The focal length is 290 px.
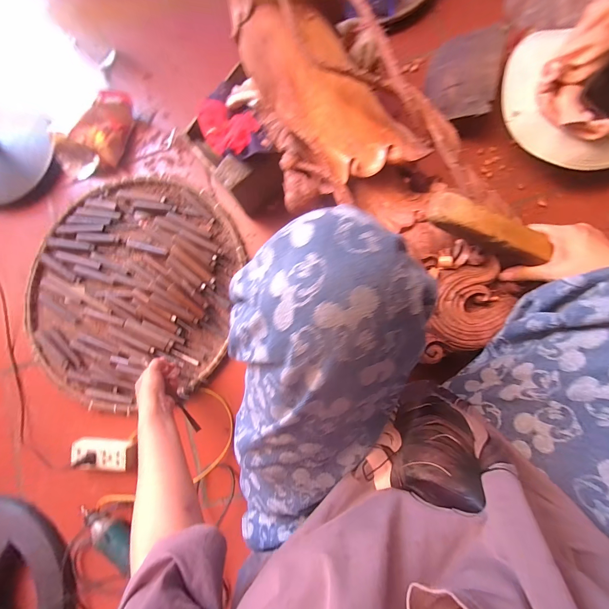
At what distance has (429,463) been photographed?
0.28 metres

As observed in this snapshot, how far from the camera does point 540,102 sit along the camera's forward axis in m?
0.53

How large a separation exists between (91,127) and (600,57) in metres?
1.00

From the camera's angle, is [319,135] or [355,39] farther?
[355,39]

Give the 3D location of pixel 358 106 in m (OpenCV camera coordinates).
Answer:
(0.076, -0.278, 0.407)

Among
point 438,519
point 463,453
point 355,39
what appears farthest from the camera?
point 355,39

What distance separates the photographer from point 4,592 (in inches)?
21.70

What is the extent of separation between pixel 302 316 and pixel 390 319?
57 mm

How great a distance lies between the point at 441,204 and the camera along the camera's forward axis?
13.11 inches

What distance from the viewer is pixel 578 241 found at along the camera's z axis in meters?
0.33

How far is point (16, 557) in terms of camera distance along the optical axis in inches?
22.66

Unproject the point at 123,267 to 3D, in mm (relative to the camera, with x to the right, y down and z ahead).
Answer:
(-419, -85, 674)

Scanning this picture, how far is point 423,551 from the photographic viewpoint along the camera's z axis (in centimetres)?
20.8

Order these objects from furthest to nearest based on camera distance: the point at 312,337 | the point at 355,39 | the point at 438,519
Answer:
1. the point at 355,39
2. the point at 438,519
3. the point at 312,337

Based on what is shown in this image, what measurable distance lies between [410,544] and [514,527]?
6.9 cm

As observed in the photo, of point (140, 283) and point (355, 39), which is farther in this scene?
point (140, 283)

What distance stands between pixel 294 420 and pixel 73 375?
0.68 meters

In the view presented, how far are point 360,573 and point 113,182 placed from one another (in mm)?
843

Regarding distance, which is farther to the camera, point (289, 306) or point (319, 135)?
point (319, 135)

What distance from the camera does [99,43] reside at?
2.387ft

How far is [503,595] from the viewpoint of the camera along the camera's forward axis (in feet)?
0.56

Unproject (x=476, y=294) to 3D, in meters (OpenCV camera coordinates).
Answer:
(0.230, -0.013, 0.389)

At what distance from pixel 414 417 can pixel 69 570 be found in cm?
74.3
